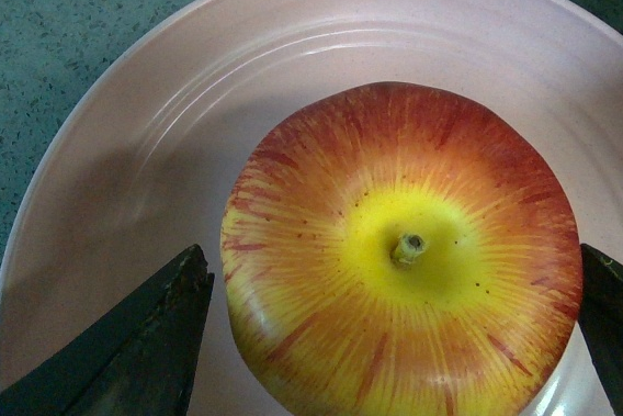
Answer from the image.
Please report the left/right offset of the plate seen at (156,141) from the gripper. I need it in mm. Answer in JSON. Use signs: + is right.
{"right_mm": -68}

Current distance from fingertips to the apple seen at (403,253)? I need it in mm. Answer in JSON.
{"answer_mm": 29}

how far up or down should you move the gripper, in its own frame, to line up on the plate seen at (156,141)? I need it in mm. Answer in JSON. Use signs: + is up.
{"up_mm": 5}

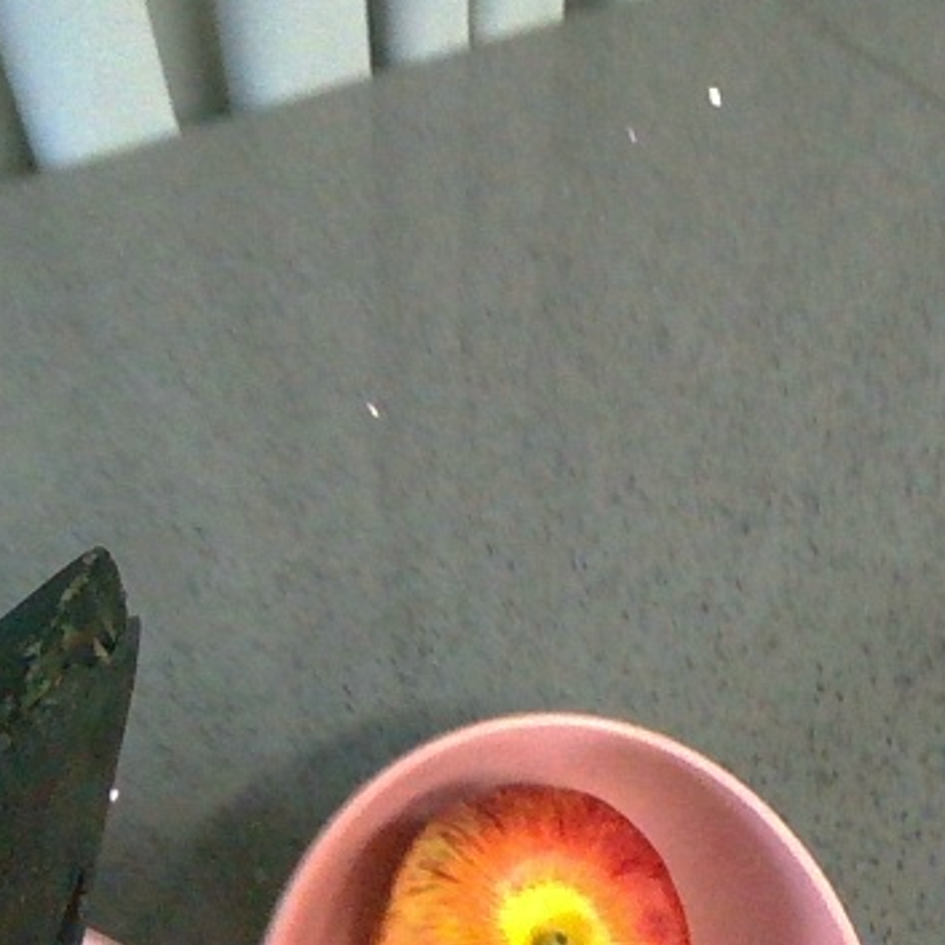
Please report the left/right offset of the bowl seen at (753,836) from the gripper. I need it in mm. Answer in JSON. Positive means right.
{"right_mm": 57}

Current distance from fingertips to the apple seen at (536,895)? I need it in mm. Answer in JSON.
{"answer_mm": 155}

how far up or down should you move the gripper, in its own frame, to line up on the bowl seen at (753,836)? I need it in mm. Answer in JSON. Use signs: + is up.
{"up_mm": -145}

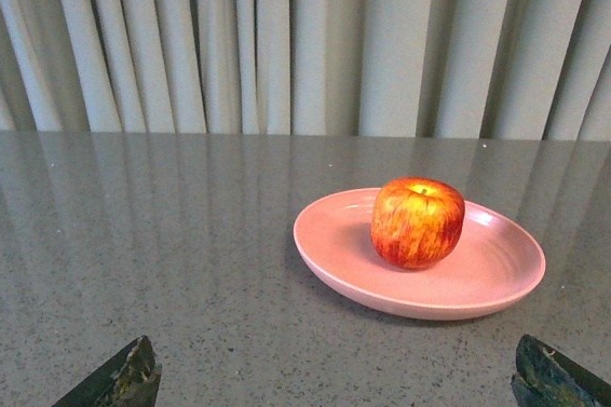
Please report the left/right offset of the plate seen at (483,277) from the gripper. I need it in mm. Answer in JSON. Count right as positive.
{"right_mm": 144}

